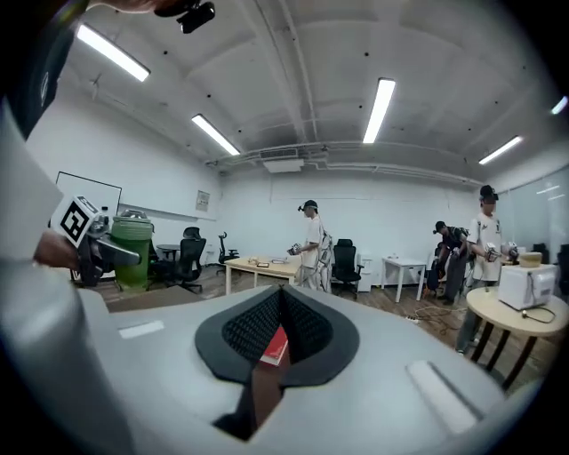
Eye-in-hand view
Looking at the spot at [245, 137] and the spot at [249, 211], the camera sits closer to the spot at [245, 137].
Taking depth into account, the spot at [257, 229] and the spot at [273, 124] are 2.68 m apart.
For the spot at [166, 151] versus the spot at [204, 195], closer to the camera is the spot at [166, 151].
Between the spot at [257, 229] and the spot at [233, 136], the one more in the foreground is the spot at [233, 136].
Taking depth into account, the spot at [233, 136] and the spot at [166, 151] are 1.65 m apart.
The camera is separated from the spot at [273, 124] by 2.56 m.
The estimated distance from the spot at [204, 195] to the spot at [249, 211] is 1.48 m.
